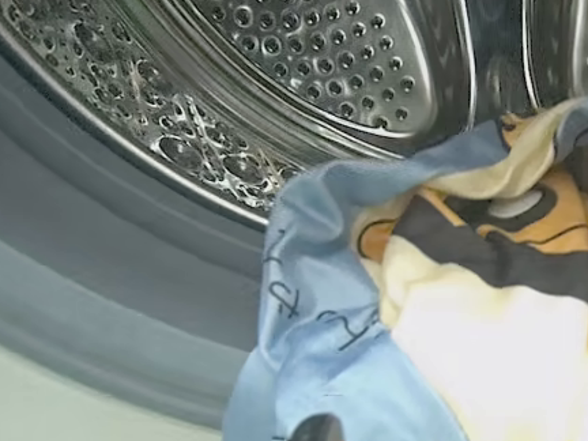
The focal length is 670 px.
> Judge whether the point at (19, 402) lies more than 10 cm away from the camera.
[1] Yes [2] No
1
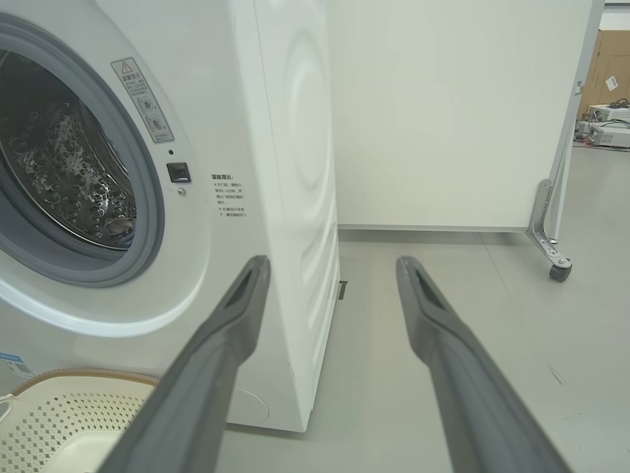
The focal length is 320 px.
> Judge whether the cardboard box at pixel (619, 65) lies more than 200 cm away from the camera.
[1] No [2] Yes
2
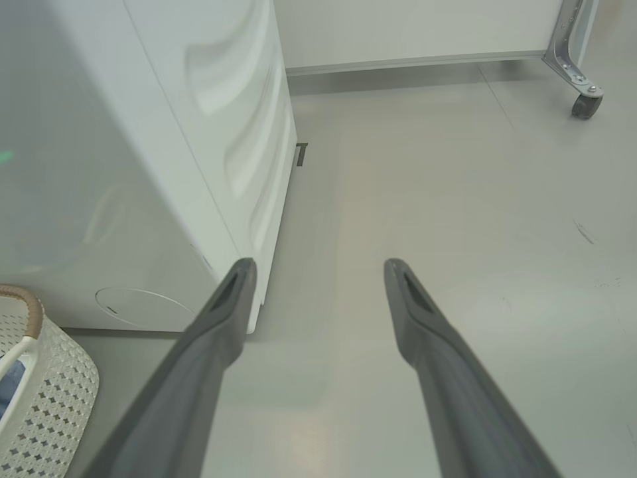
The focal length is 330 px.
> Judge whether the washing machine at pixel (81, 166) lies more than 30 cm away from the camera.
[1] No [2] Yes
1
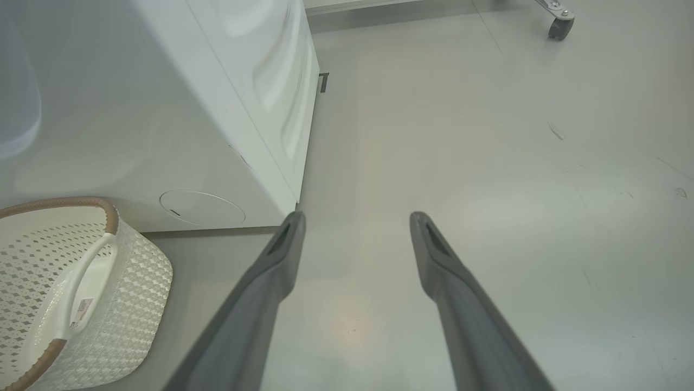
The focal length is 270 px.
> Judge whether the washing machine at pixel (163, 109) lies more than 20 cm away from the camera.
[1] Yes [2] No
1
